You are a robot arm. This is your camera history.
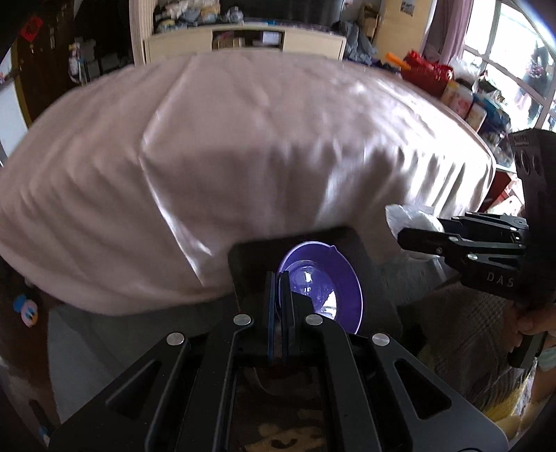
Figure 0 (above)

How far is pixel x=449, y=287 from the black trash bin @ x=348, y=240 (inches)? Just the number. 8.3
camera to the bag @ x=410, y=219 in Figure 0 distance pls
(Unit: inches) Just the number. 5.9
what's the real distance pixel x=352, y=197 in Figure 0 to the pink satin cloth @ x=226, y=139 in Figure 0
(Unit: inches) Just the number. 6.1
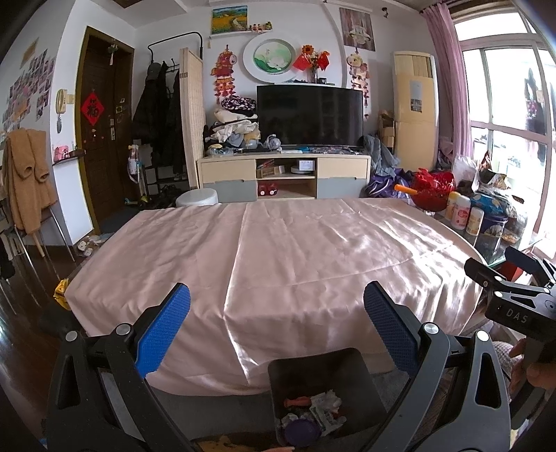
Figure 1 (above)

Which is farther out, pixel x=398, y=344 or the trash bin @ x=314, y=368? trash bin @ x=314, y=368
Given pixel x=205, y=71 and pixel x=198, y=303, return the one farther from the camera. pixel x=205, y=71
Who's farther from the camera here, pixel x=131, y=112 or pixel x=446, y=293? pixel x=131, y=112
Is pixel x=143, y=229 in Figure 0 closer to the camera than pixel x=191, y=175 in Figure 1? Yes.
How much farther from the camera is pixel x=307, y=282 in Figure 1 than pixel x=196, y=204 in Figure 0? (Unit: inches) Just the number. 6.8
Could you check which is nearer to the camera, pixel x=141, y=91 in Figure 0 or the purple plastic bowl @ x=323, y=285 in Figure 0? purple plastic bowl @ x=323, y=285 in Figure 0
